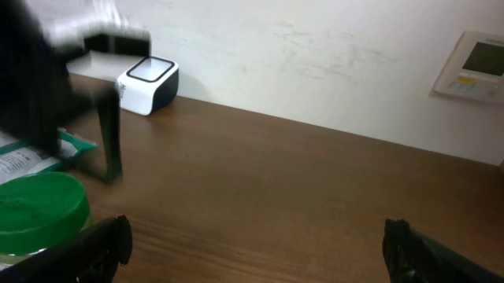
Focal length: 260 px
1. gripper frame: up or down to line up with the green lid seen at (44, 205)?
down
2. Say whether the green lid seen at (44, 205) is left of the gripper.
yes
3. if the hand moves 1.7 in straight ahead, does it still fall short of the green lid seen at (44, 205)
yes
